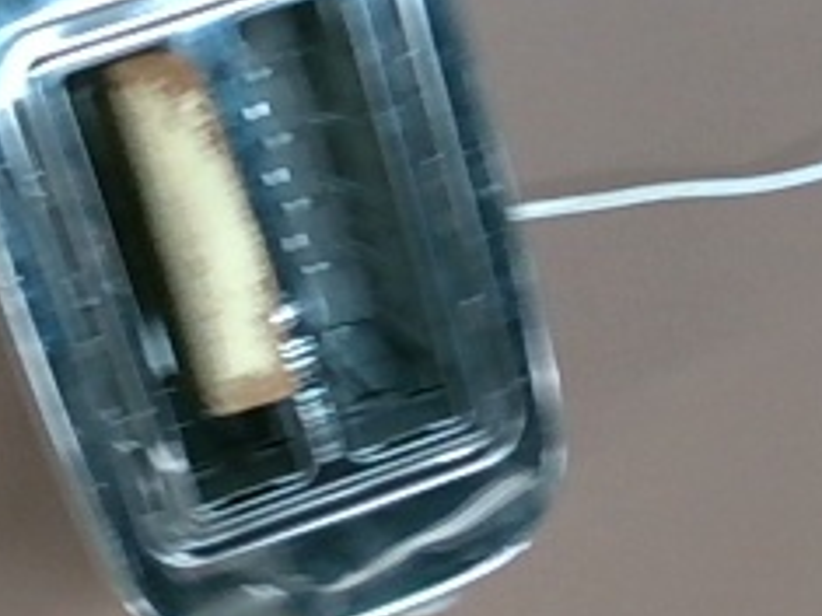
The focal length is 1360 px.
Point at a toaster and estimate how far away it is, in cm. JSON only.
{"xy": [239, 551], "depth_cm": 41.9}
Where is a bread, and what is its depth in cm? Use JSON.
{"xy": [194, 232], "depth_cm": 38.1}
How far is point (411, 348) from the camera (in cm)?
42.8
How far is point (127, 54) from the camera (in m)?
0.382
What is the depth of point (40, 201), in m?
0.390
